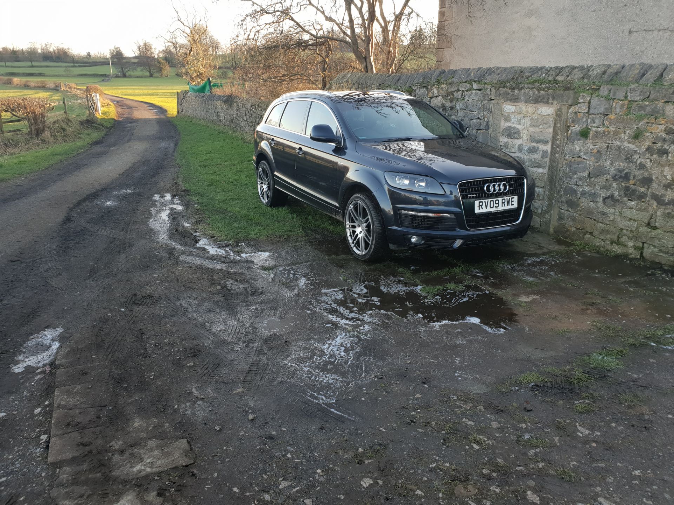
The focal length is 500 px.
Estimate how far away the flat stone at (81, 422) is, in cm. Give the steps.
Endpoints: (51, 424), (104, 419)
Actual span ≈ 34.3 cm
Span in pixels = √((104 − 51)² + (424 − 419)²) = 53 px
Depth = focal length × actual span / span in pixels = 500 × 34.3 / 53 = 323.6 cm
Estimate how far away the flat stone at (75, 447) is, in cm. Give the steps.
Endpoints: (48, 453), (101, 441)
Actual span ≈ 32.7 cm
Span in pixels = √((101 − 48)² + (453 − 441)²) = 54 px
Depth = focal length × actual span / span in pixels = 500 × 32.7 / 54 = 302.8 cm
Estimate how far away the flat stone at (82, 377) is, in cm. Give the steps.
Endpoints: (55, 378), (108, 370)
Actual span ≈ 40.1 cm
Span in pixels = √((108 − 55)² + (378 − 370)²) = 54 px
Depth = focal length × actual span / span in pixels = 500 × 40.1 / 54 = 371.3 cm
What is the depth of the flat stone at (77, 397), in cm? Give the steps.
Endpoints: (54, 397), (107, 394)
Actual span ≈ 37.2 cm
Span in pixels = √((107 − 54)² + (397 − 394)²) = 53 px
Depth = focal length × actual span / span in pixels = 500 × 37.2 / 53 = 350.9 cm
